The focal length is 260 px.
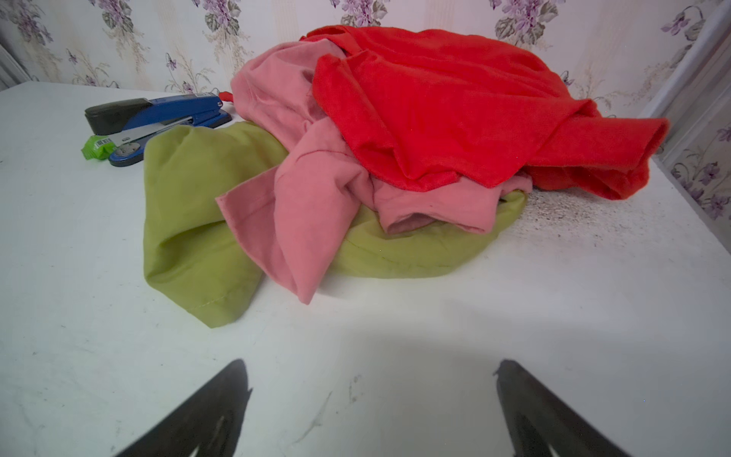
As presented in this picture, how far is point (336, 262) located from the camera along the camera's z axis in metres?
0.19

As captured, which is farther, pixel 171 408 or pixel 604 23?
pixel 604 23

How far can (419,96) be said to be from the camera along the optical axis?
0.748 ft

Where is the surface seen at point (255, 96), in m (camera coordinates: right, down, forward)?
(-0.108, -0.114, 0.242)

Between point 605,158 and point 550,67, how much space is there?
28.2 cm

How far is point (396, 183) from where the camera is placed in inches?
8.71

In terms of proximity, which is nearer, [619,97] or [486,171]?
[486,171]

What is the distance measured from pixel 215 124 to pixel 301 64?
0.738ft

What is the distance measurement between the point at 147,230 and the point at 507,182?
26.4 centimetres

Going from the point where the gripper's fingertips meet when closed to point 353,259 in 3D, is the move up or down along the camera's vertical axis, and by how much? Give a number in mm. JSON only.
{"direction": "up", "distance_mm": 29}

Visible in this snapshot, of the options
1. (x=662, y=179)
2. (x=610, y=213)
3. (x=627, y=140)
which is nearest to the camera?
(x=627, y=140)

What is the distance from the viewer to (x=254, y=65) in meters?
0.24

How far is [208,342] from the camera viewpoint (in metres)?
0.18

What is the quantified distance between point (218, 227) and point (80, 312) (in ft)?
0.44

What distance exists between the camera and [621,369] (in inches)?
6.33

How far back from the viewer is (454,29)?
0.36 metres

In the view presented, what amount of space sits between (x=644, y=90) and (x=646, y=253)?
273 mm

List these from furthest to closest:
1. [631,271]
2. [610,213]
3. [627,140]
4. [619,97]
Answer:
[619,97], [610,213], [631,271], [627,140]

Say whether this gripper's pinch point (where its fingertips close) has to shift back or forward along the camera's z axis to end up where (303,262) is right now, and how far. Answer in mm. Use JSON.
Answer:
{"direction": "forward", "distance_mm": 71}

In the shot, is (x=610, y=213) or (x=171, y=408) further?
(x=610, y=213)

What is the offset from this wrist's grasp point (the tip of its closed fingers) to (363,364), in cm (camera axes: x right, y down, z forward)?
(-0.4, 3.4, 7.3)

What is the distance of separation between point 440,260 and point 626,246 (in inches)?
6.89

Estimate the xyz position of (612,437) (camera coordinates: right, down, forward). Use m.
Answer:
(0.132, 0.108, 0.140)

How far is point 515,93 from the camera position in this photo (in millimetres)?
221

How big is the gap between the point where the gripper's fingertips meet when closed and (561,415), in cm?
5.8

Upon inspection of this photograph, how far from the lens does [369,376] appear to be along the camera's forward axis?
0.16 meters

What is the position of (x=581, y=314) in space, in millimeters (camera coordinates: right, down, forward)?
(151, 59, 184)
